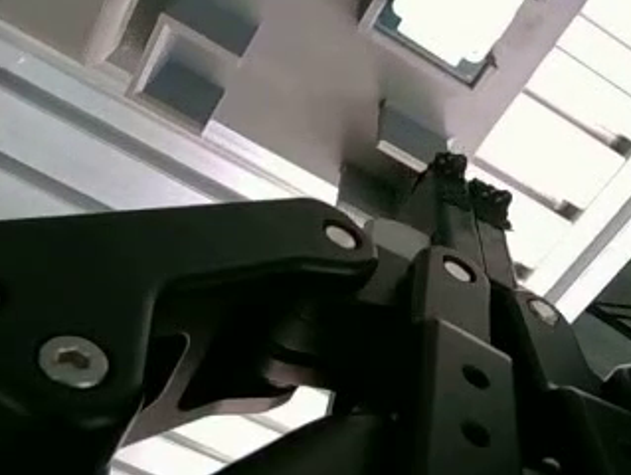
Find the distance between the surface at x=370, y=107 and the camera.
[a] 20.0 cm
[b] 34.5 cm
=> [b]
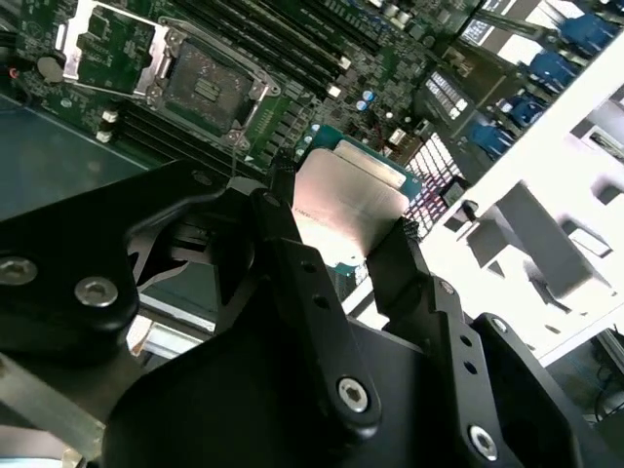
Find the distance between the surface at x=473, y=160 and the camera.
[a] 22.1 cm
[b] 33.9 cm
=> [a]
